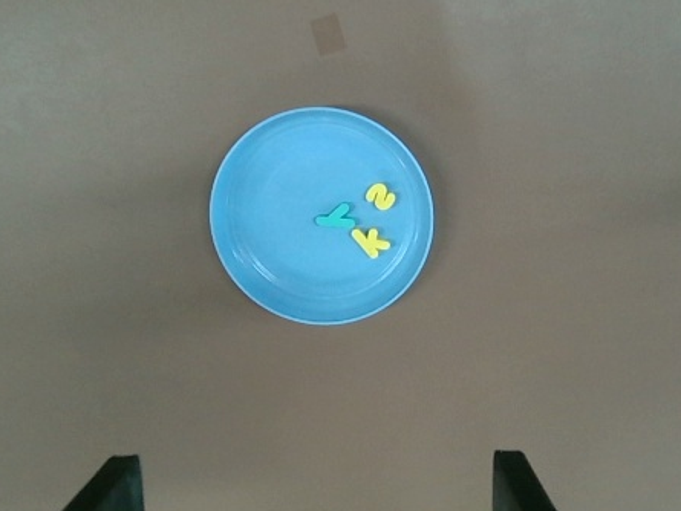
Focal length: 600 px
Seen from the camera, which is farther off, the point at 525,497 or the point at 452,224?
point at 452,224

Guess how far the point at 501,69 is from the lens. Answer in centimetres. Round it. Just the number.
50

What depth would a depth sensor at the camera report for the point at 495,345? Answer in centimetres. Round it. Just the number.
57

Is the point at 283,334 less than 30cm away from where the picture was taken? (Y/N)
N

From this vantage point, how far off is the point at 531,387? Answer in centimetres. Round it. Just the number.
58

